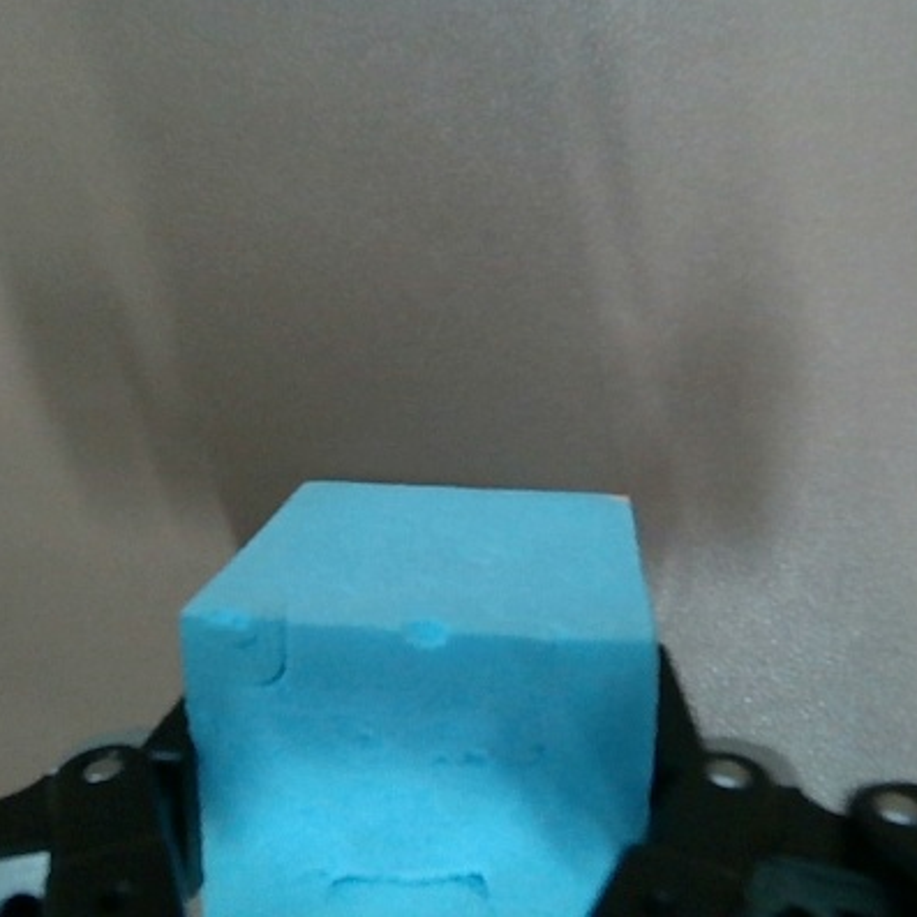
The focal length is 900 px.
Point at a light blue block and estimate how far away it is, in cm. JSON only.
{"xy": [426, 661], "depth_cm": 11.5}
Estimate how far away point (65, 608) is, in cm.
18.4
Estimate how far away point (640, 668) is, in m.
0.11
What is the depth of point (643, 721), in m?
0.11
